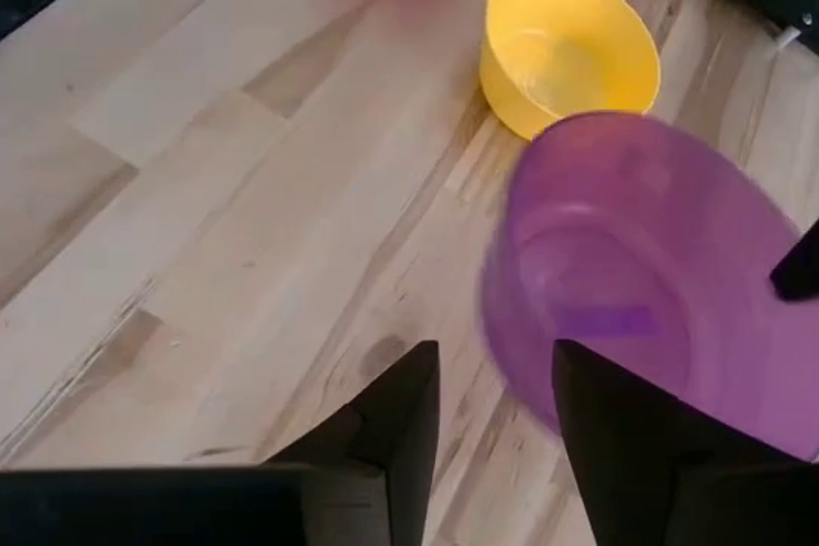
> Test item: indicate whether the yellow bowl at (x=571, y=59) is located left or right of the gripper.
The answer is right.
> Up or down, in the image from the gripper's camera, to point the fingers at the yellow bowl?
The answer is up.
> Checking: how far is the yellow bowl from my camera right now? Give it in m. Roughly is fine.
Looks like 0.36 metres.
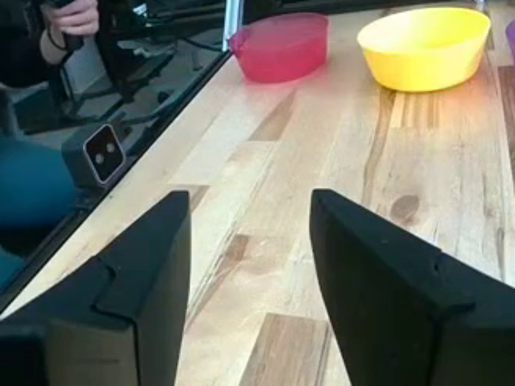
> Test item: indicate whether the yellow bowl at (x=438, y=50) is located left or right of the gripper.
The answer is right.
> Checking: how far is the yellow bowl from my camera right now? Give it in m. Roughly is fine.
Looks like 0.44 metres.
